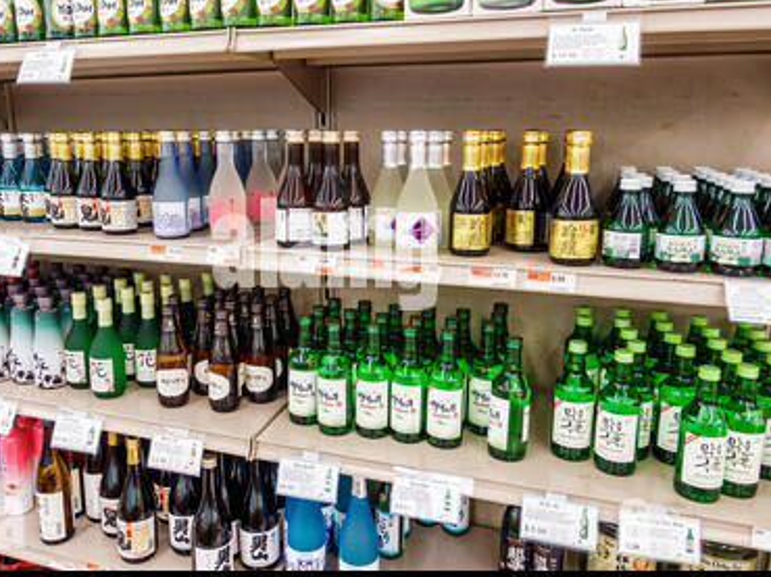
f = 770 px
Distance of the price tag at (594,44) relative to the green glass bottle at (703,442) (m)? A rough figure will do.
0.60 m.
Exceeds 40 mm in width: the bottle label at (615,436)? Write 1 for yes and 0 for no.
1
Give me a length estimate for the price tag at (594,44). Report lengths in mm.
124 mm.
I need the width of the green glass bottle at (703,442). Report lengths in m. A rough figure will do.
0.06 m.
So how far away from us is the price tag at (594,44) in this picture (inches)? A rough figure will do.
40 in.
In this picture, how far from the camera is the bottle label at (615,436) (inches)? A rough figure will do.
48 in.
